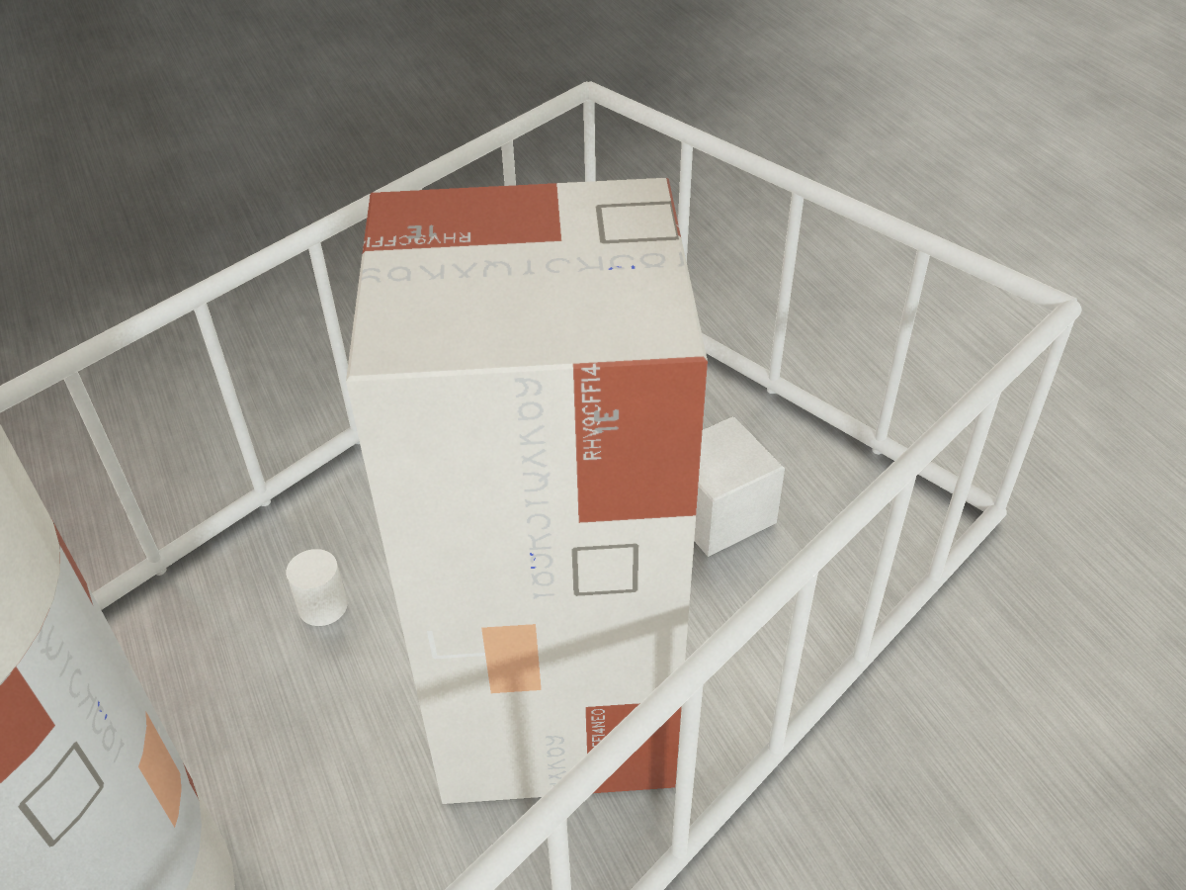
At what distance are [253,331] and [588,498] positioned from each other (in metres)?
0.32

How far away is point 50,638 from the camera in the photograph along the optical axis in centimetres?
23.3

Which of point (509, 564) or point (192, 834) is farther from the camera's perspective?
point (192, 834)

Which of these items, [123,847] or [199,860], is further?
[199,860]

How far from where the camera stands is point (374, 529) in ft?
1.48

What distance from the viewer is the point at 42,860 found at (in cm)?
25.0

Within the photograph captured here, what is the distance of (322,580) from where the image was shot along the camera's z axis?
0.40m

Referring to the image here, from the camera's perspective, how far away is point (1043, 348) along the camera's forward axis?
36.0 cm

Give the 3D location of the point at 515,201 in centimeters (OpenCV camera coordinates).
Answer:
(-1.9, -6.1, 28.1)

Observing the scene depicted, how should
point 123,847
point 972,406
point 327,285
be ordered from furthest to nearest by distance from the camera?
point 327,285
point 972,406
point 123,847

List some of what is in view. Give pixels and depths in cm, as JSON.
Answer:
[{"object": "cube", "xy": [734, 487], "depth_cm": 41.9}, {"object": "box", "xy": [533, 467], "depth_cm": 25.8}]

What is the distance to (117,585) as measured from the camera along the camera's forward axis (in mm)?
423

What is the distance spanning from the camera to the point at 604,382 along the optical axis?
241 millimetres

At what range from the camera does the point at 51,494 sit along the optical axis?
467 mm

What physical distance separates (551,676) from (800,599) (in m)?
0.07

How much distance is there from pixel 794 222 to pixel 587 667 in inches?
8.21

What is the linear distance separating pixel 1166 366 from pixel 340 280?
393 mm

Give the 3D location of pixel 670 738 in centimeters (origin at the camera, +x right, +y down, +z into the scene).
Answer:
(2.4, 9.0, 34.7)
